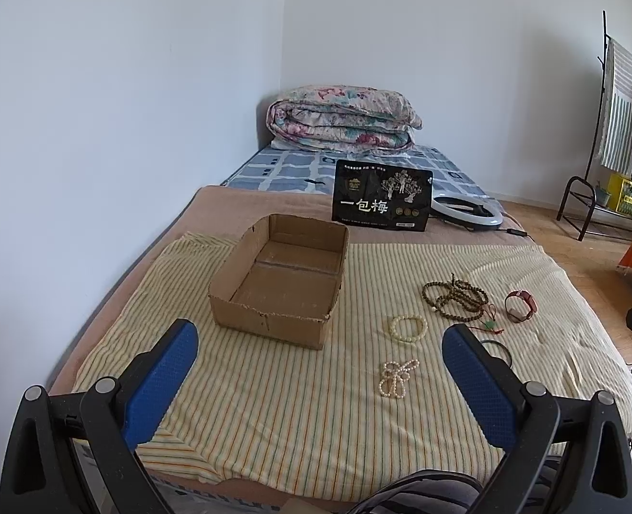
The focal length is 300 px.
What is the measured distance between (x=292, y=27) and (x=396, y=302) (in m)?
1.754

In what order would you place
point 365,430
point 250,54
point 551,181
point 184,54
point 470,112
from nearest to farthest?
point 365,430 → point 184,54 → point 250,54 → point 470,112 → point 551,181

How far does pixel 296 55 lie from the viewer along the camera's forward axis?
150.2 centimetres

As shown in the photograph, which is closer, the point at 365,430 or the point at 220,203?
the point at 365,430

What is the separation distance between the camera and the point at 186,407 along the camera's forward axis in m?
0.297

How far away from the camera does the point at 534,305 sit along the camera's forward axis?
1.320ft

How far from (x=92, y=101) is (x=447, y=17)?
1.948m

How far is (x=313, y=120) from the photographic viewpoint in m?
1.287

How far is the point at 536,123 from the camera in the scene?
1.529 meters

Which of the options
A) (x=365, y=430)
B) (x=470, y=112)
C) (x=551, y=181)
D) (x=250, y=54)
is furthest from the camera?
(x=551, y=181)

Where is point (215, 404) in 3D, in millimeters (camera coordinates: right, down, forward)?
(-119, 177, 306)

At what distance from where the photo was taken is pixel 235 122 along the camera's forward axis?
1.002 metres

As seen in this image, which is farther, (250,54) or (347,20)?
(347,20)

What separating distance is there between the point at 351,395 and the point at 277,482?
140mm

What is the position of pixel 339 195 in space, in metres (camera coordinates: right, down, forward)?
(0.056, -0.142, 0.674)

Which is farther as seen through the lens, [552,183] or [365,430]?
[552,183]

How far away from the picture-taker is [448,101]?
1.572m

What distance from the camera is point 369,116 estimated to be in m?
1.263

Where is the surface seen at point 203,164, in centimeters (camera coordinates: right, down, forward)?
(-33.8, -27.2, 80.9)

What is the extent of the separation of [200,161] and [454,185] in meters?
0.945

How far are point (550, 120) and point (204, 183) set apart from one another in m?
2.297

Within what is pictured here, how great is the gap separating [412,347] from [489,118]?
189.6 cm

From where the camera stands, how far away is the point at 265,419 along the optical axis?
0.982 feet
